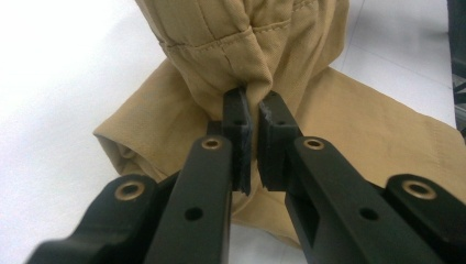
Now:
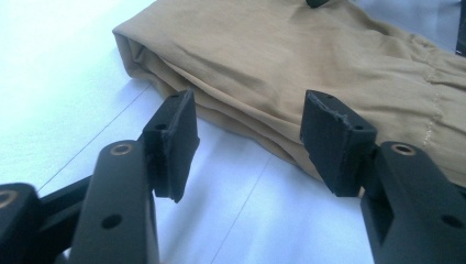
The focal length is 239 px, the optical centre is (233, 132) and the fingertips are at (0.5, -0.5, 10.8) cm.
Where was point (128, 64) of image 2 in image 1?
[116, 161]
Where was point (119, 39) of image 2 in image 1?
[102, 140]
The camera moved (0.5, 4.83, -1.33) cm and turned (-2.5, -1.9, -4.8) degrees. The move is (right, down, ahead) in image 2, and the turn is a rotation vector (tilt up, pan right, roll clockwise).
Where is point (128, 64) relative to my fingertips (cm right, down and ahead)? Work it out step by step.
In image 1: (116, 161)
Lens distortion: small
Without the rotation = (116, 161) rotated by (2.5, 1.9, 4.8) degrees = (125, 141)
Shift in y = 141 - 64 = 77 px
Pixels from centre = 141 - 132 = 9 px
Depth = (focal length * move down - pixels from centre * move ahead) / shift = (239 * 4.83 - 9 * (-1.33)) / 77 = (1154.37 - (-11.97)) / 77 = 1166.34 / 77 = 15.1 cm
Right of the camera = (x - centre x) * depth / focal length = (128 - 233) * 15.1 / 239 = -6.6 cm
Down from the camera = (y - centre y) * depth / focal length = (64 - 132) * 15.1 / 239 = -4.3 cm
Offset = (right, down, depth) - fingertips = (-6.6, -4.3, 15.1) - (0.5, -0.5, 10.8) = (-7.1, -3.8, 4.3) cm
Between the fingers? no
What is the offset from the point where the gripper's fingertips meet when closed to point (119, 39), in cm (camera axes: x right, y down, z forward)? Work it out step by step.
In image 1: (102, 140)
Lens distortion: small
Without the rotation = (102, 140) rotated by (2.5, 1.9, 4.8) degrees = (112, 119)
Shift in y = 119 - 39 = 80 px
Pixels from centre = 119 - 132 = -13 px
Depth = (focal length * move down - pixels from centre * move ahead) / shift = (239 * 4.83 - (-13) * (-1.33)) / 80 = (1154.37 - 17.29) / 80 = 1137.08 / 80 = 14.2 cm
Right of the camera = (x - centre x) * depth / focal length = (119 - 233) * 14.2 / 239 = -6.8 cm
Down from the camera = (y - centre y) * depth / focal length = (39 - 132) * 14.2 / 239 = -5.5 cm
Offset = (right, down, depth) - fingertips = (-6.8, -5.5, 14.2) - (0.5, -0.5, 10.8) = (-7.3, -5.0, 3.4) cm
Between the fingers? no
